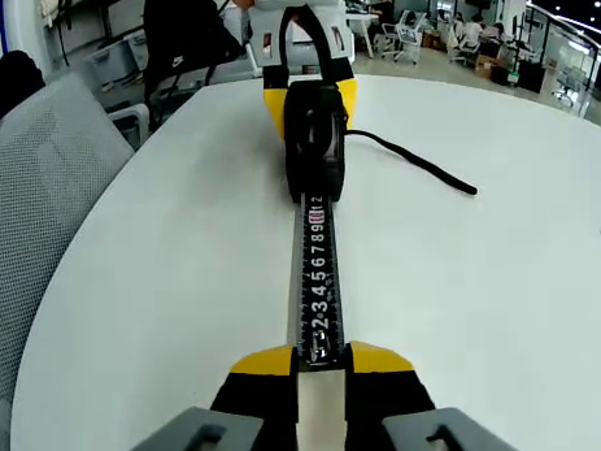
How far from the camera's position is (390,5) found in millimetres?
3474

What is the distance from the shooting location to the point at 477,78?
3061 millimetres

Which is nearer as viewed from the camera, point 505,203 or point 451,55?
point 505,203

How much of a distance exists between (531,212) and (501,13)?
230.12 inches

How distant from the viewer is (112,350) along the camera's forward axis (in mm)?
141

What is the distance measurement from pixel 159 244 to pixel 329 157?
153 millimetres

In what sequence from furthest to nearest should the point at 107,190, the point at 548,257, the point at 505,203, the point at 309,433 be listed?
the point at 107,190
the point at 505,203
the point at 548,257
the point at 309,433

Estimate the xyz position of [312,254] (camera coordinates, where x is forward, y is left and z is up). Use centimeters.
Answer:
(16.8, -0.7, -1.8)

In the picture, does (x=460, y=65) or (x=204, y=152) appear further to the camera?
(x=460, y=65)

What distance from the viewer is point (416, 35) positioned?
3190 mm

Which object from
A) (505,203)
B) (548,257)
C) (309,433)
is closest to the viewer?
(309,433)

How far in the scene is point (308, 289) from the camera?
14.9 centimetres

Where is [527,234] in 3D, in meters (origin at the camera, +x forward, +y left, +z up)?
(0.182, -0.200, -0.010)

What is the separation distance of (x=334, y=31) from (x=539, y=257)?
0.269 m

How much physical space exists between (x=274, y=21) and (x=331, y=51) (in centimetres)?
5.9

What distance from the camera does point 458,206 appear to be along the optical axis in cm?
21.3

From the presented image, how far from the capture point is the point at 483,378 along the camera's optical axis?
0.375ft

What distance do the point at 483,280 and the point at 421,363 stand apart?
0.260 ft

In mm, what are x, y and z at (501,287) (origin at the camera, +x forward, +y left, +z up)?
(153, -141, -46)

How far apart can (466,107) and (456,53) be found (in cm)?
484.0

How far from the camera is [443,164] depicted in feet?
0.844

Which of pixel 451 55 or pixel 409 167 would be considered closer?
pixel 409 167

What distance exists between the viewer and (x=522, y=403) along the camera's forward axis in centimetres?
9.5
